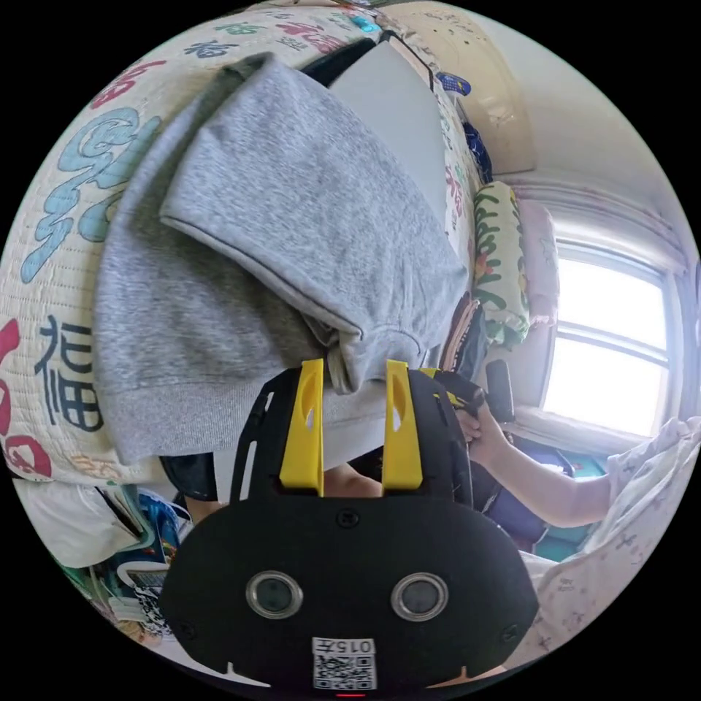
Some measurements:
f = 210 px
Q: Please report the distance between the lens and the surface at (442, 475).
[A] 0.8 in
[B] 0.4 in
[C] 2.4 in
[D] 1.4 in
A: C
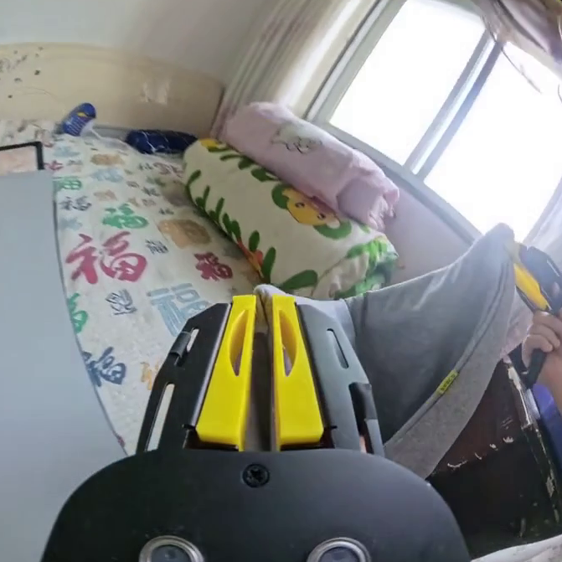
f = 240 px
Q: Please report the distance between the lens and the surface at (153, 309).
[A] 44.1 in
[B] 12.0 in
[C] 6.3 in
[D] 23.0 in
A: D
